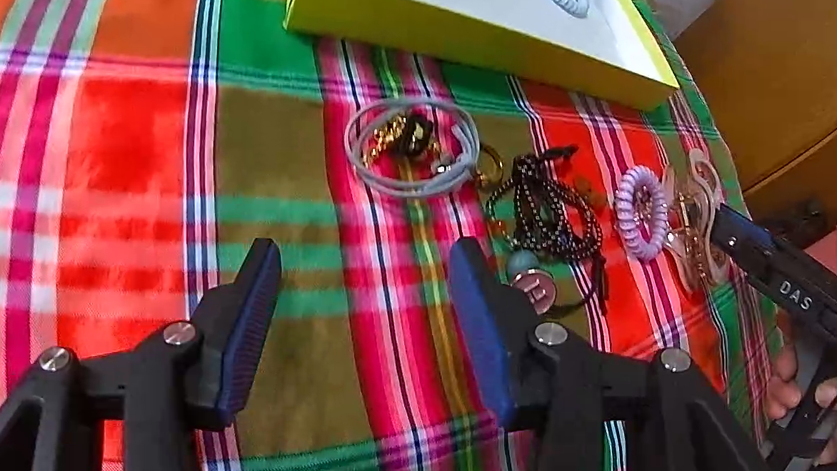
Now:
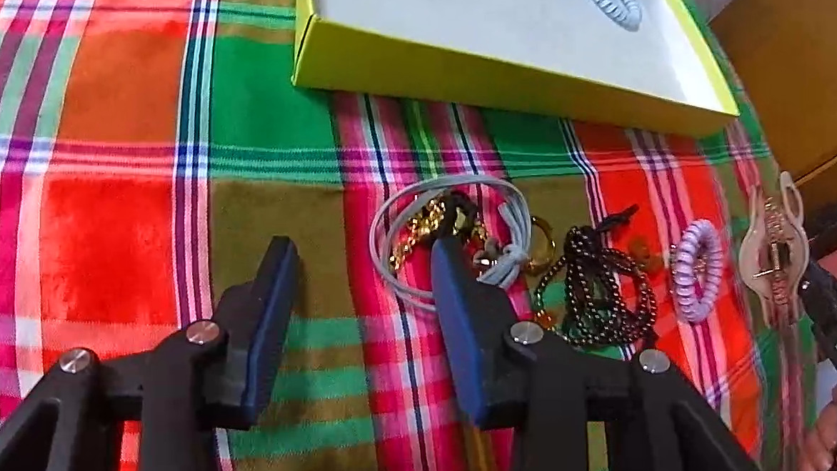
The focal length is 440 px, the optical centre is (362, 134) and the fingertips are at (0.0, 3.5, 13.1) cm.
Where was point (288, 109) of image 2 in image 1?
[280, 46]
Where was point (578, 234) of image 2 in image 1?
[524, 159]
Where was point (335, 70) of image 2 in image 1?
[321, 13]
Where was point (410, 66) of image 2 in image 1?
[379, 14]
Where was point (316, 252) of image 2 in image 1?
[301, 147]
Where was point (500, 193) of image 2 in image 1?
[453, 116]
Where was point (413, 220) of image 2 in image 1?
[379, 132]
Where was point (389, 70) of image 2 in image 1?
[366, 18]
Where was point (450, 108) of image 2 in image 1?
[412, 57]
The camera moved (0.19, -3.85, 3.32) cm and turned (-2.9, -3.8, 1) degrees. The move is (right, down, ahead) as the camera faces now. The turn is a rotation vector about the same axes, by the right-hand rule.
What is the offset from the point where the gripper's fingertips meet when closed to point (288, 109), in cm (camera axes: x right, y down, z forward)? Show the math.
Match in image 1: (280, 46)
Lens distortion: small
With the camera's turn undone = (280, 46) rotated by (2.9, 3.8, -1) degrees = (307, 25)
Disparity in y = 25 - 109 = -84 px
Pixels from centre = 25 - 134 = -109 px
Depth = (focal length * move down - pixels from centre * move ahead) / disparity = (440 * (-3.85) - (-109) * 3.32) / (-84) = (-1694 - (-361.88)) / (-84) = -1332.12 / (-84) = 15.9 cm
Right of the camera = (x - centre x) * depth / focal length = (288 - 362) * 15.9 / 440 = -2.7 cm
Down from the camera = (y - centre y) * depth / focal length = (109 - 134) * 15.9 / 440 = -0.9 cm
Offset = (right, down, depth) - fingertips = (-2.7, -0.9, 15.9) - (0.0, 3.5, 13.1) = (-2.7, -4.4, 2.8) cm
Would closing now pinch that exact spot? no
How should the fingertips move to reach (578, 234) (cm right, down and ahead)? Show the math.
Match in image 1: (524, 159)
Lens distortion: too large to triangulate
Depth ≈ 15.5 cm
Right of the camera ≈ 8.5 cm
Down from the camera ≈ 3.9 cm
Offset = (right, down, depth) - fingertips = (8.5, 3.9, 15.5) - (0.0, 3.5, 13.1) = (8.5, 0.4, 2.4) cm
Would closing now pinch that exact spot? no
